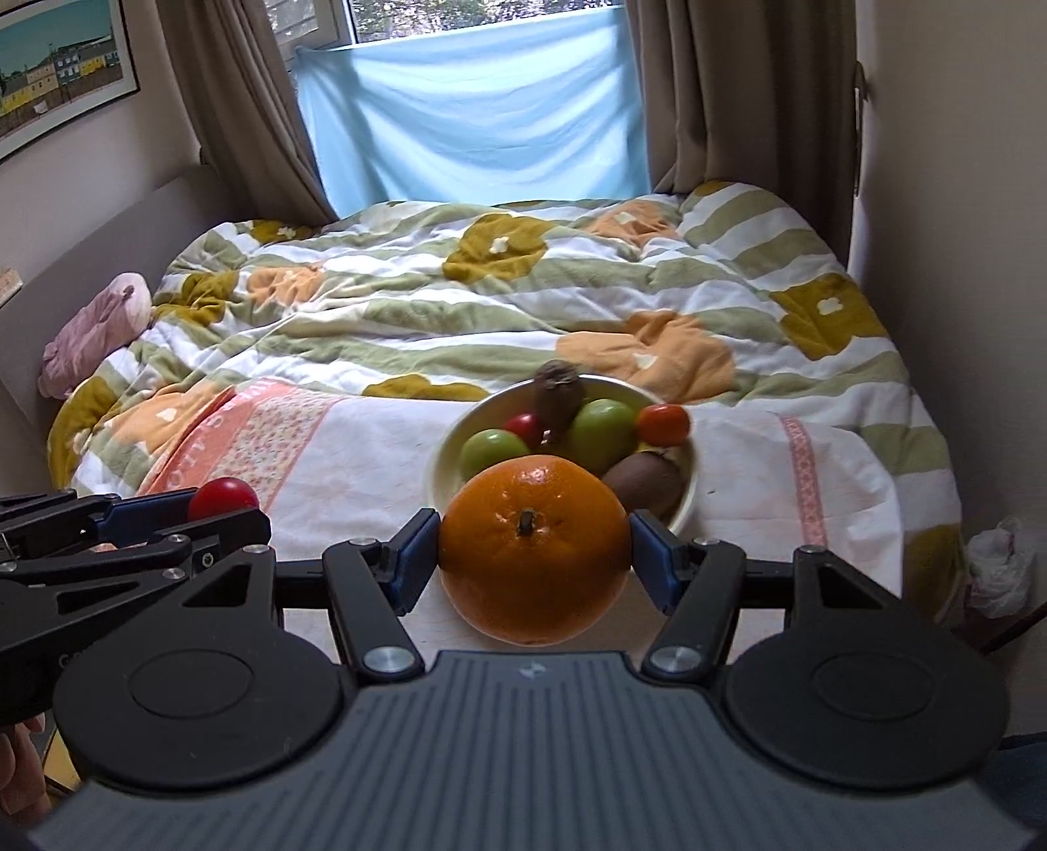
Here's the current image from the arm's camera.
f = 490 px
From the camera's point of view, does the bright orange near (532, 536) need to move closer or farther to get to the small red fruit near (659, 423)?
Farther

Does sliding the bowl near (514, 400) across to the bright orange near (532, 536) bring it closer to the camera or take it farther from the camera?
Closer

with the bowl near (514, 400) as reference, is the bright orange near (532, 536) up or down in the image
Down

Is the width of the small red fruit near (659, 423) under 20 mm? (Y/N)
N

